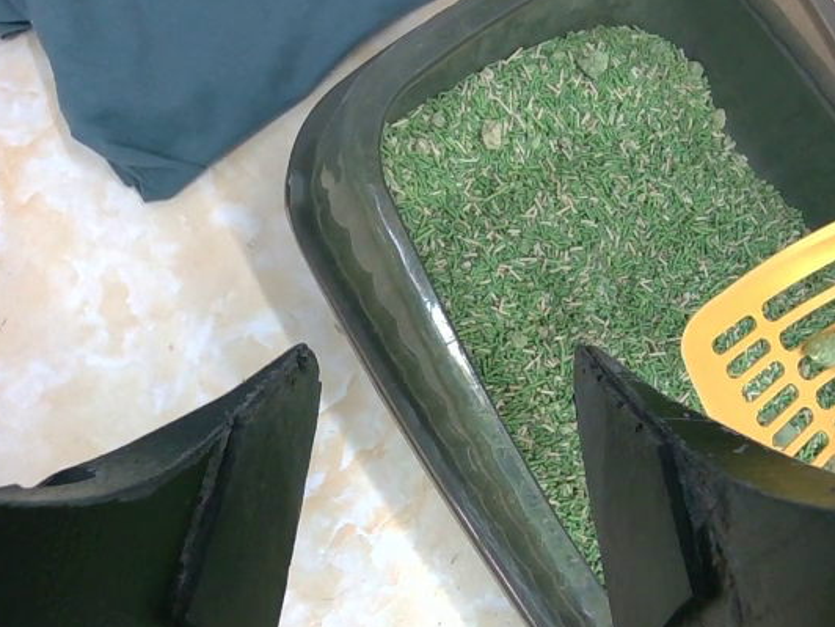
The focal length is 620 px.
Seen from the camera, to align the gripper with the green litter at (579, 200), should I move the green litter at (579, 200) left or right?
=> Left
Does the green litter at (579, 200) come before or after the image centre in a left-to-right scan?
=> After
